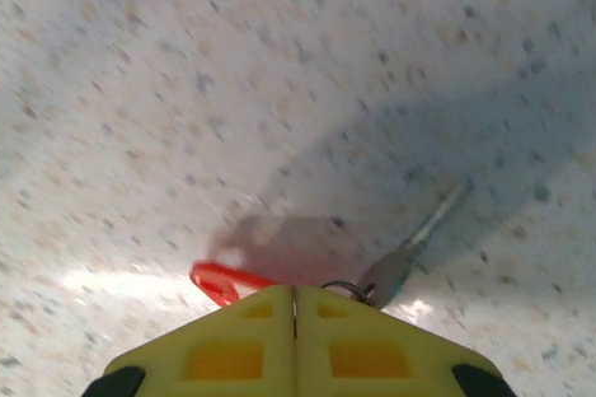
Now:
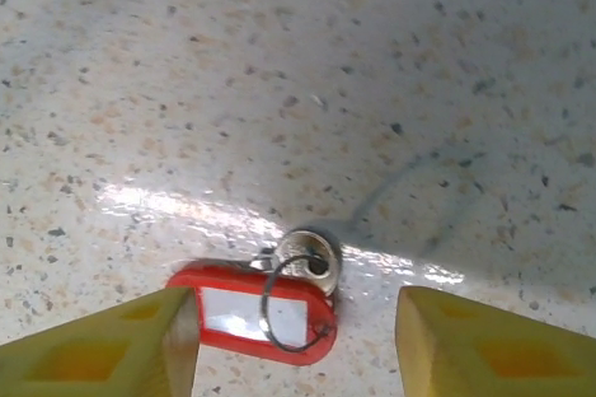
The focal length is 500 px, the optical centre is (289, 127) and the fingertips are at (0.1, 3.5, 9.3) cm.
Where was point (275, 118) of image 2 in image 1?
[220, 223]
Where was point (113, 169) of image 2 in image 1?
[64, 292]
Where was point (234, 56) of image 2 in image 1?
[173, 167]
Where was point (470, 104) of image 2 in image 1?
[404, 193]
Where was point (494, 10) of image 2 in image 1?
[414, 104]
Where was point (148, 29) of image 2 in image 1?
[85, 149]
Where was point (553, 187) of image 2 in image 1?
[491, 261]
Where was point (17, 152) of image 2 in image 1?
out of view
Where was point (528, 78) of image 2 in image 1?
[453, 163]
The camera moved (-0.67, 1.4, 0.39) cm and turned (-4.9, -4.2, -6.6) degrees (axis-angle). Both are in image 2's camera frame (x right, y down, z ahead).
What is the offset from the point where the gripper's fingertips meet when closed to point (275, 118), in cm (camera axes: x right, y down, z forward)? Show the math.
Match in image 1: (220, 223)
Lens distortion: small
Corrected for the turn = (220, 223) rotated by (4.9, 4.2, 6.6) degrees = (250, 172)
Disparity in y = 172 - 118 = 54 px
Pixels from centre = 172 - 127 = 45 px
Depth = (focal length * move down - pixels from centre * move ahead) / disparity = (500 * 1.4 - 45 * 0.39) / 54 = (700 - 17.55) / 54 = 682.45 / 54 = 12.6 cm
Right of the camera = (x - centre x) * depth / focal length = (275 - 289) * 12.6 / 500 = -0.4 cm
Down from the camera = (y - centre y) * depth / focal length = (118 - 127) * 12.6 / 500 = -0.2 cm
Offset = (right, down, depth) - fingertips = (-0.4, -0.2, 12.6) - (0.1, 3.5, 9.3) = (-0.5, -3.7, 3.3) cm
Between the fingers? no
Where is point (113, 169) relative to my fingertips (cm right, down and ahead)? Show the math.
Match in image 1: (64, 292)
Lens distortion: small
Corrected for the turn = (64, 292) rotated by (4.9, 4.2, 6.6) degrees = (97, 218)
Disparity in y = 218 - 169 = 49 px
Pixels from centre = 218 - 127 = 91 px
Depth = (focal length * move down - pixels from centre * move ahead) / disparity = (500 * 1.4 - 91 * 0.39) / 49 = (700 - 35.49) / 49 = 664.51 / 49 = 13.6 cm
Right of the camera = (x - centre x) * depth / focal length = (113 - 289) * 13.6 / 500 = -4.8 cm
Down from the camera = (y - centre y) * depth / focal length = (169 - 127) * 13.6 / 500 = 1.1 cm
Offset = (right, down, depth) - fingertips = (-4.8, 1.1, 13.6) - (0.1, 3.5, 9.3) = (-4.9, -2.4, 4.3) cm
Between the fingers? no
